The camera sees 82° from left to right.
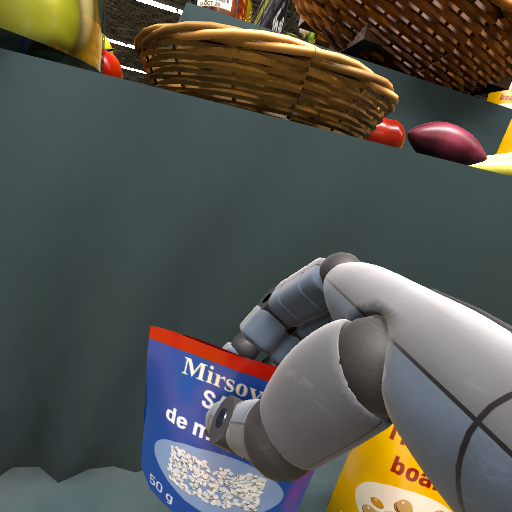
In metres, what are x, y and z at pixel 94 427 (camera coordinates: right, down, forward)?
(-0.115, 0.122, 0.209)

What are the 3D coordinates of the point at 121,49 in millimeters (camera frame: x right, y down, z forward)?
(-4060, -6233, 8909)

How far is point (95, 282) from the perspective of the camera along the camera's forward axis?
0.18m

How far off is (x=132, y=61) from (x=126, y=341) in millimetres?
12758

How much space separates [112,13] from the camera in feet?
20.32

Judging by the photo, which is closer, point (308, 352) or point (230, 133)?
point (308, 352)

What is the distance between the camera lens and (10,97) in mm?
146

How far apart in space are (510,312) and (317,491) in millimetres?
236

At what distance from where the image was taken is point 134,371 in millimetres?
208

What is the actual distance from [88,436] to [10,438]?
52 millimetres

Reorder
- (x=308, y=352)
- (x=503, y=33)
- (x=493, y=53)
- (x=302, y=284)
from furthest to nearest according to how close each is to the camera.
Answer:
1. (x=493, y=53)
2. (x=503, y=33)
3. (x=302, y=284)
4. (x=308, y=352)

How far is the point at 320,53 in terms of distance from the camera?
168 millimetres

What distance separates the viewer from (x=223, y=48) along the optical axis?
0.17m

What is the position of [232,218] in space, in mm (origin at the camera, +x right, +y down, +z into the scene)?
(-15, -24, 191)

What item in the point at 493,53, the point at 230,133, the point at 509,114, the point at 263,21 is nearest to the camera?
the point at 230,133

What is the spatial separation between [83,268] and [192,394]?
0.342ft

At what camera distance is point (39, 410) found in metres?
0.21

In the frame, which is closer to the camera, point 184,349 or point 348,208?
point 184,349

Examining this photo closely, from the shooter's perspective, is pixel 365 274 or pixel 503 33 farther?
pixel 503 33

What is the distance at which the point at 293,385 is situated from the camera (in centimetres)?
7.4

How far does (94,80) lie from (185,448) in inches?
7.46

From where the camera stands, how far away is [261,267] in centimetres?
20.3

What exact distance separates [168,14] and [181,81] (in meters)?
7.28
